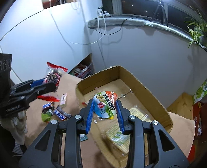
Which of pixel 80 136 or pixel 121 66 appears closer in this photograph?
pixel 80 136

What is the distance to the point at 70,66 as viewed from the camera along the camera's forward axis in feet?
1.933

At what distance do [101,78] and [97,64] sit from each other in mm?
585

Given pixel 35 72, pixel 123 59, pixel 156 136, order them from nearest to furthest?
pixel 156 136 < pixel 35 72 < pixel 123 59

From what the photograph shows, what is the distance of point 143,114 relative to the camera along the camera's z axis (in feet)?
0.544

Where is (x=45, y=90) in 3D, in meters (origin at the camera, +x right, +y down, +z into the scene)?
(-0.105, 0.016, 0.114)

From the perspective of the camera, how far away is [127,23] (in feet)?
1.266

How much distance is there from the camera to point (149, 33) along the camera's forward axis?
359 mm

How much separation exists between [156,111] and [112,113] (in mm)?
148

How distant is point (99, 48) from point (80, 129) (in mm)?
694

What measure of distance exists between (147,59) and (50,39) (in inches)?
25.80

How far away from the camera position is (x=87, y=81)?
0.820ft

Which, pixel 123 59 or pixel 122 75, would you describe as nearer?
pixel 122 75

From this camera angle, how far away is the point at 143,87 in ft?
0.666

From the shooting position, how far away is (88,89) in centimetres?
27.5

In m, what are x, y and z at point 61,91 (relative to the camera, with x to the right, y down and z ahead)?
(-0.182, 0.043, 0.303)

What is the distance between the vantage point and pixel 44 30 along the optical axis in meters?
0.290
